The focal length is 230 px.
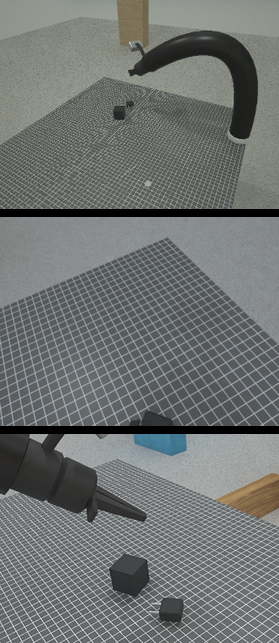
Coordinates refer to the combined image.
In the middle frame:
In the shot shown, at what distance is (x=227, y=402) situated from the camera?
296 millimetres

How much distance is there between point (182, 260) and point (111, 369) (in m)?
0.263

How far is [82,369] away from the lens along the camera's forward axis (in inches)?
13.57

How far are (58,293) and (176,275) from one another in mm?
230

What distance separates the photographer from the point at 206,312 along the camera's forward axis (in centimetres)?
37.8

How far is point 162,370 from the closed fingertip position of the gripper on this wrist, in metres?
0.210

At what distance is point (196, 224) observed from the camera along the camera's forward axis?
5.502 feet

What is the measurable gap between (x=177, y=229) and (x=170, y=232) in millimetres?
55

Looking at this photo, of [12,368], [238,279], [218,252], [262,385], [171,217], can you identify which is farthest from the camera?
[171,217]

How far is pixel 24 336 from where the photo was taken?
0.391m

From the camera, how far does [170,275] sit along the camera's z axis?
43.5cm

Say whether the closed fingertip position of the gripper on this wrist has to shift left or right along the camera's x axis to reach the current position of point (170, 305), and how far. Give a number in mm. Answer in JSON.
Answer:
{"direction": "right", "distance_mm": 53}

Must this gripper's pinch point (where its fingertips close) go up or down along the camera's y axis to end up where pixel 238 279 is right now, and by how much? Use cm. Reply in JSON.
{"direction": "up", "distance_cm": 30.6}

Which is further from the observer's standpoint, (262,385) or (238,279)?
(238,279)

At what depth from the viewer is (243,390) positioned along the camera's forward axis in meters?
0.302

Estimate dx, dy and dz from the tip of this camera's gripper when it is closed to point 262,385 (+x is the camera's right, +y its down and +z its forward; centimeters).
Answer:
(16.4, 3.0, 17.9)

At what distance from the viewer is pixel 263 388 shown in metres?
0.301

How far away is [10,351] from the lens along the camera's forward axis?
0.377 meters

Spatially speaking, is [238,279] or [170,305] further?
[238,279]

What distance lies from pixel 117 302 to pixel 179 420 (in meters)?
0.221

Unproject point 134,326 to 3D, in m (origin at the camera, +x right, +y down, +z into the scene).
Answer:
(-0.008, 0.008, 0.378)

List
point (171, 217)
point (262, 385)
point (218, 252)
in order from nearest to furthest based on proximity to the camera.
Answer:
point (262, 385)
point (218, 252)
point (171, 217)

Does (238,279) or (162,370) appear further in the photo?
(238,279)

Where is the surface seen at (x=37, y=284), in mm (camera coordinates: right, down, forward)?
(-683, -248, 1503)

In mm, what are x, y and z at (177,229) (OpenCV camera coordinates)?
(276, -678, 1671)

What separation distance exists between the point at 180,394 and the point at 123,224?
5.638 ft

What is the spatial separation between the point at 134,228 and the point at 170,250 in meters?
1.387
